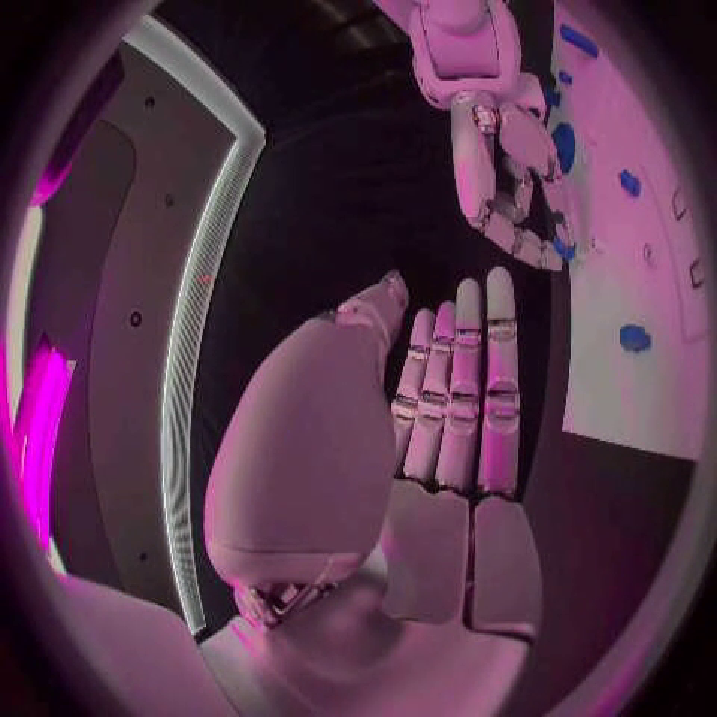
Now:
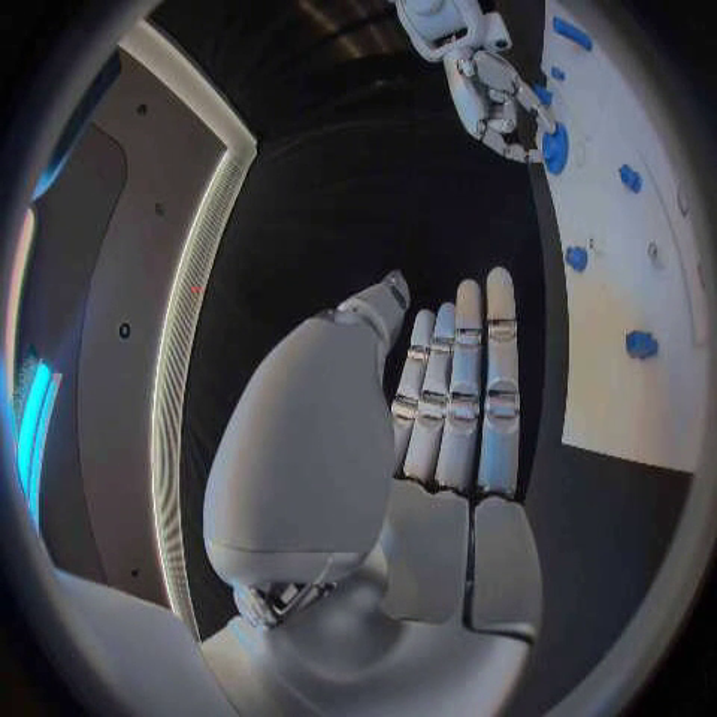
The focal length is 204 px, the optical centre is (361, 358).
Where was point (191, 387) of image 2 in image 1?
[202, 375]
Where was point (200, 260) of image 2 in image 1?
[210, 250]
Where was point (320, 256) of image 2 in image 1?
[330, 246]
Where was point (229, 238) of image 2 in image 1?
[239, 227]
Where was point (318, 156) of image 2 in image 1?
[328, 146]
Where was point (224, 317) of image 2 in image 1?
[235, 306]
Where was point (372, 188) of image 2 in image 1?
[382, 180]
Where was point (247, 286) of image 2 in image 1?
[257, 275]
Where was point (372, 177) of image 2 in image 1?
[382, 168]
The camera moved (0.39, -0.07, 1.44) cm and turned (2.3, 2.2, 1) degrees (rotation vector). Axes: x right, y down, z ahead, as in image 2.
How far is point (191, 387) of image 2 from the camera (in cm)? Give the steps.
Same point in image 1: (202, 375)
Lens distortion: too large to triangulate
Estimated depth ≈ 101.3 cm
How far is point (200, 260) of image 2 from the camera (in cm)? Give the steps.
Same point in image 1: (210, 250)
Lens distortion: too large to triangulate
Estimated depth ≈ 107.7 cm
